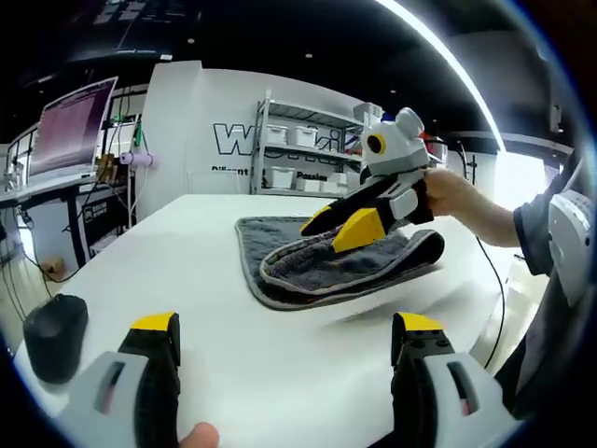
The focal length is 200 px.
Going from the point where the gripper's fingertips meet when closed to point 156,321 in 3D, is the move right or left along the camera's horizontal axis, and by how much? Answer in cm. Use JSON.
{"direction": "left", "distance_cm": 7.4}

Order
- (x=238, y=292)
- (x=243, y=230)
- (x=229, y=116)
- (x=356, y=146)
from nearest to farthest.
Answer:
(x=238, y=292)
(x=243, y=230)
(x=229, y=116)
(x=356, y=146)

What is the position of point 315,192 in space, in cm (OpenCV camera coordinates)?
(30.4, -48.7, 283.0)

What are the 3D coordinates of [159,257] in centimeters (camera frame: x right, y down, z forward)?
(-21.7, 4.9, 25.9)

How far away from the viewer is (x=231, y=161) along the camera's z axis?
2.833m

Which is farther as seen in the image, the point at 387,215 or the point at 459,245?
the point at 459,245

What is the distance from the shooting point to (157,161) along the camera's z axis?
2.169 m

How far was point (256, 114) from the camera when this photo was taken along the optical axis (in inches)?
109.60

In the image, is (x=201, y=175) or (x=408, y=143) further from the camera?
(x=201, y=175)

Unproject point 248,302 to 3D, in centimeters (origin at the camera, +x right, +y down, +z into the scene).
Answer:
(-4.8, 8.0, 19.1)

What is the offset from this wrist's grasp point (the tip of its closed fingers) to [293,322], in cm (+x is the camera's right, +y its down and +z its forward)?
(0.1, 3.9, 4.4)

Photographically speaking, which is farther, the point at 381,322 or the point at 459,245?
the point at 459,245

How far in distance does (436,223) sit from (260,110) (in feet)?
9.092

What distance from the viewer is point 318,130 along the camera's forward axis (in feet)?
10.973

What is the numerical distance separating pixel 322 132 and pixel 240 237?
11.713ft

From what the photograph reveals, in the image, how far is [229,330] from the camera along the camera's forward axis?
5.77 inches

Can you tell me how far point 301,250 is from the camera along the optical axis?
0.842 feet

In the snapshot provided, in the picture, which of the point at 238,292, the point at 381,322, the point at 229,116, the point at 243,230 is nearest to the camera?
the point at 381,322

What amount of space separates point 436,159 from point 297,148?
4.368m

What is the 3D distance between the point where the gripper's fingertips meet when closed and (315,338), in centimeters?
5.5

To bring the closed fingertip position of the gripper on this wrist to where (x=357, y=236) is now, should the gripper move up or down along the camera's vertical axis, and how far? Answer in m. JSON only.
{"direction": "up", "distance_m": 0.040}

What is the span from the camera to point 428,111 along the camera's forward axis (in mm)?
3460

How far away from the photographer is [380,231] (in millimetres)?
183

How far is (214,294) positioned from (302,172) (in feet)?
11.077

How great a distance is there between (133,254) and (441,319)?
45.1 cm

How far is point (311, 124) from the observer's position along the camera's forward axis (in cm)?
320.3

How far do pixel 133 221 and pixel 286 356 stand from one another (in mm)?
2973
